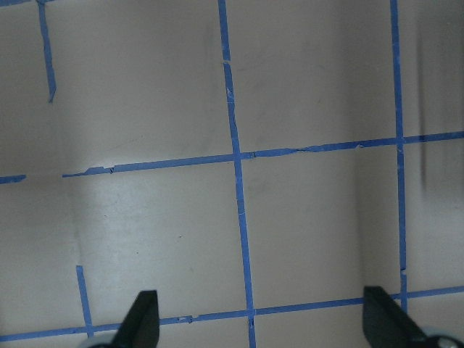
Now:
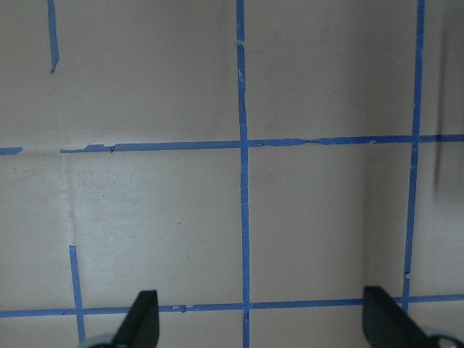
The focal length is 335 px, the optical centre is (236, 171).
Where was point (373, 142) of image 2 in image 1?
[359, 146]
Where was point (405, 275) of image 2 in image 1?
[402, 272]
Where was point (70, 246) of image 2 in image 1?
[77, 266]
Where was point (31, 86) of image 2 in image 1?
[31, 116]
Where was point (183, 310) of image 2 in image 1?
[190, 321]
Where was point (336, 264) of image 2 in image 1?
[333, 266]
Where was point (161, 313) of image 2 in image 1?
[168, 325]
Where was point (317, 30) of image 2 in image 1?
[298, 45]
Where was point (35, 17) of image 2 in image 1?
[32, 51]
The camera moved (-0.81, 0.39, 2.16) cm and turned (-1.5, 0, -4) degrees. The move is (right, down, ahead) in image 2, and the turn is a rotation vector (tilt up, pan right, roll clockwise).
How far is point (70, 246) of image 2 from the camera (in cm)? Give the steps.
Same point in image 1: (77, 266)
Lens distortion: small
Without the rotation = (77, 266) rotated by (1.5, 0, 4) degrees = (72, 245)
Parallax in x = 72 - 70 = 2 px, too small to triangulate
Estimated depth ~ 47.8 cm
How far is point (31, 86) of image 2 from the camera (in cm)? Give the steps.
Same point in image 1: (31, 116)
Lens distortion: small
Without the rotation = (31, 116) rotated by (1.5, 0, 4) degrees = (35, 93)
Parallax in y = 93 - 86 = 7 px, too small to triangulate
Estimated depth ~ 44.3 cm
